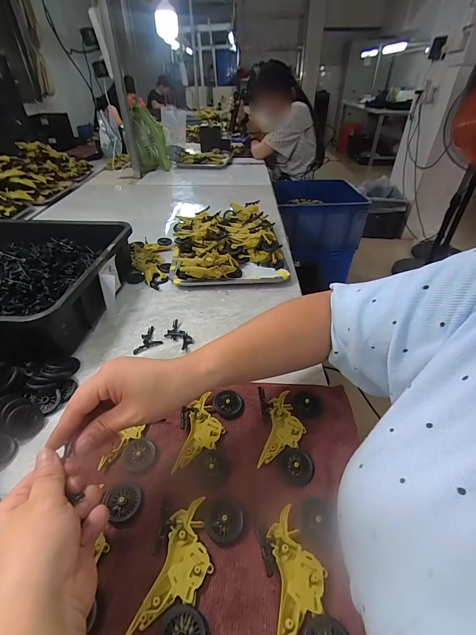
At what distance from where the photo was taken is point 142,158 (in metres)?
1.48

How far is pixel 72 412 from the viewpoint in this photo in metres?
0.24

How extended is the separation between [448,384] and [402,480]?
78 millimetres

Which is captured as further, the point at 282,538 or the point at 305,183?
the point at 305,183

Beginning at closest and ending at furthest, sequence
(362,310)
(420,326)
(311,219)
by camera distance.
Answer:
(420,326) → (362,310) → (311,219)

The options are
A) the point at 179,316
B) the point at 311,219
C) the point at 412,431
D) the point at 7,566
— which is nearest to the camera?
the point at 7,566

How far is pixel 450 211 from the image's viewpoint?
2.10 m

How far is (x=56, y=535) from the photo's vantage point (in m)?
0.18

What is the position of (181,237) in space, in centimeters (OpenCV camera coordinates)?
(-13.3, -19.0, 70.5)

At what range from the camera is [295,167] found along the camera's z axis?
180.9 cm

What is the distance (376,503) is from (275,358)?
0.15m

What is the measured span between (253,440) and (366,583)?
0.17 meters

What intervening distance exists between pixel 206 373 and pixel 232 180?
148.7 cm

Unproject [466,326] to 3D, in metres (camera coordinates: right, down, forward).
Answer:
(0.168, 0.007, 0.218)

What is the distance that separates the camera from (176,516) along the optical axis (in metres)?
0.29

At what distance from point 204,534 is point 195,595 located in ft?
0.14

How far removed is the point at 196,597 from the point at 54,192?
136.8 cm

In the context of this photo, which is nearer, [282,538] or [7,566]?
[7,566]

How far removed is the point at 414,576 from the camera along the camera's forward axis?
183 millimetres

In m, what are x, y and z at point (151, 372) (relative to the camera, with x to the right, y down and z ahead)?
(-0.075, 0.048, 0.258)

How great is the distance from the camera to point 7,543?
7.01 inches

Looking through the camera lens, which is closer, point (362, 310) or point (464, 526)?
point (464, 526)

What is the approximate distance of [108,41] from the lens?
1165mm
